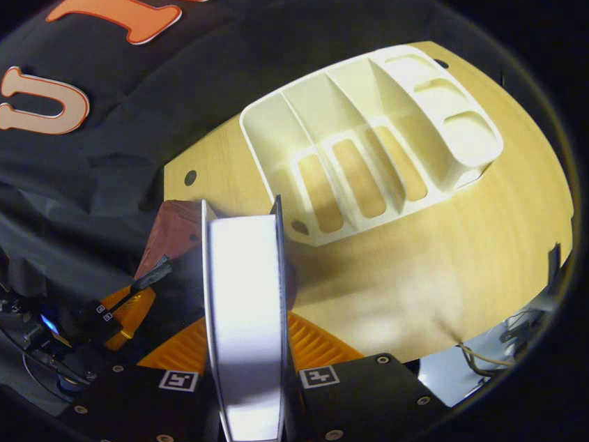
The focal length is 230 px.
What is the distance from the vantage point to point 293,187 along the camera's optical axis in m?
0.418

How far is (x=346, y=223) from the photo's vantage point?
38.7 cm

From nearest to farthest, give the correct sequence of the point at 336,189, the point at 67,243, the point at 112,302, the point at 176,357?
the point at 176,357
the point at 112,302
the point at 336,189
the point at 67,243

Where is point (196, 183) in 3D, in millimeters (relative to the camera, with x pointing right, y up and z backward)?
(-279, 124, -594)

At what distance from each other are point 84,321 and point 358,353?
0.926ft

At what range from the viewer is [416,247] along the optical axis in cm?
33.1

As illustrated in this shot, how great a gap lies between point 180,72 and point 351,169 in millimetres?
419

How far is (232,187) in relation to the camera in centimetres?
53.0

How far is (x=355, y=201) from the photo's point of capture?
1.269ft

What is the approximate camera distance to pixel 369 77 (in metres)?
0.282

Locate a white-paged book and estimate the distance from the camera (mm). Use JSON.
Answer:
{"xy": [243, 312], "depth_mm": 97}

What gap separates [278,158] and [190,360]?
381 millimetres

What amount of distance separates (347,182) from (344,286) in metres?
0.207

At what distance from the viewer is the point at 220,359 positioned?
0.087 metres

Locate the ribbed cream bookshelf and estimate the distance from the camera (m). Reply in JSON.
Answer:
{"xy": [372, 145], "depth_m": 0.389}

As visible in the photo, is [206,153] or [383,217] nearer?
[383,217]

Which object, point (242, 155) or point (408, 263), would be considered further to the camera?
point (242, 155)

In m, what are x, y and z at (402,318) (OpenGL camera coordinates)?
(0.189, -0.176, -0.309)

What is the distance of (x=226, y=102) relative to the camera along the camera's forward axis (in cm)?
49.4
